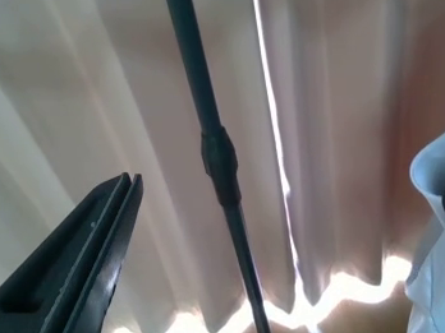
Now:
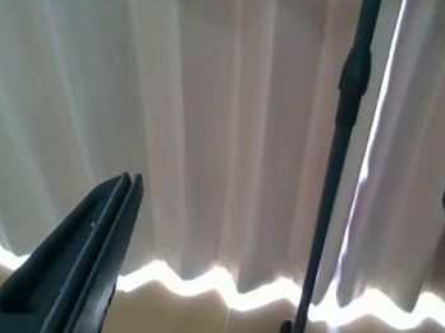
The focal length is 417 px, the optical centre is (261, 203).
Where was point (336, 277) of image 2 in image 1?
[298, 279]
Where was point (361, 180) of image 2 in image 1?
[285, 193]
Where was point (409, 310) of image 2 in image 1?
[378, 282]
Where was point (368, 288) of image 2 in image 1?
[333, 276]
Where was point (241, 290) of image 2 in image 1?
[212, 330]
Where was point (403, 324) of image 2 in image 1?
[378, 297]
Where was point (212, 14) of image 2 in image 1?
[54, 89]
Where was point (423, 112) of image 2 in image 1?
[319, 108]
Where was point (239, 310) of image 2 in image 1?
out of view
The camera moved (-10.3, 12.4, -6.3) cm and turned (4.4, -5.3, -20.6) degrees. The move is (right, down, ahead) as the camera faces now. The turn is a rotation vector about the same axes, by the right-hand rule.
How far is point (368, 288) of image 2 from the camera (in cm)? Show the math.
Match in image 1: (333, 276)
Lens distortion: small
Without the rotation = (333, 276) rotated by (-4.4, 5.3, 20.6) degrees = (337, 339)
Disparity in y = 339 - 288 = 51 px
Pixels from centre = 339 - 203 = 136 px
Depth = (focal length × move down - pixels from centre × move ahead) / disparity = (417 × 12.4 - 136 × (-6.3)) / 51 = (5170.8 - (-856.8)) / 51 = 6027.6 / 51 = 118.2 cm
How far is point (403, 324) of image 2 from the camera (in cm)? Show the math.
Match in image 1: (378, 297)
Lens distortion: small
Without the rotation = (378, 297) rotated by (-4.4, 5.3, 20.6) degrees = (374, 378)
Disparity in y = 378 - 324 = 54 px
Pixels from centre = 378 - 203 = 175 px
Depth = (focal length × move down - pixels from centre × move ahead) / disparity = (417 × 12.4 - 175 × (-6.3)) / 54 = (5170.8 - (-1102.5)) / 54 = 6273.3 / 54 = 116.2 cm
